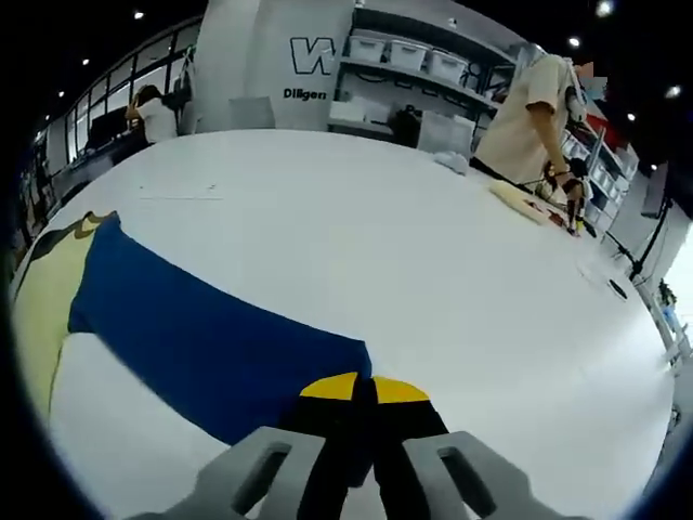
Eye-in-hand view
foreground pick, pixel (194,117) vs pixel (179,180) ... pixel (179,180)
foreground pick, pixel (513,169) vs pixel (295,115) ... pixel (513,169)
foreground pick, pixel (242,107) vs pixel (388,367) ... pixel (388,367)
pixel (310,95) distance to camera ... 1.771 metres
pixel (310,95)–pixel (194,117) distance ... 1.165 metres
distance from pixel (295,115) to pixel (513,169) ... 2.134 metres
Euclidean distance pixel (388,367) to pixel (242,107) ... 1.989 metres
